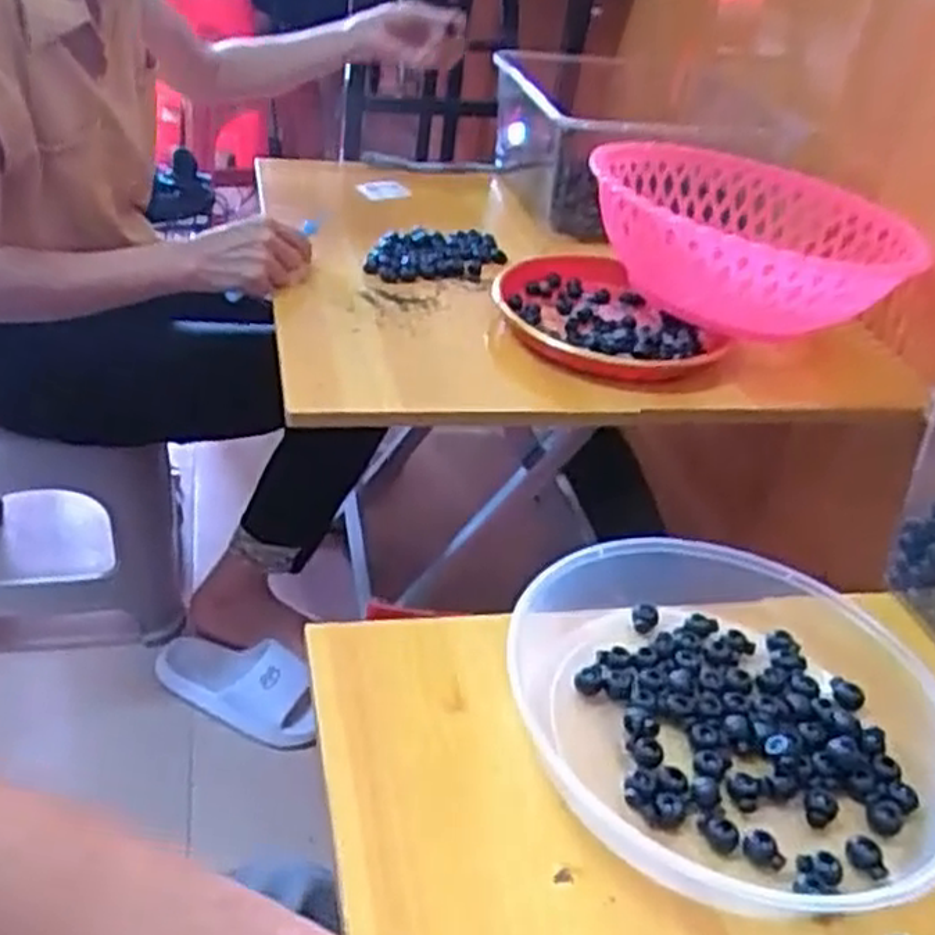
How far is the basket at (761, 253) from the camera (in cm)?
93.6
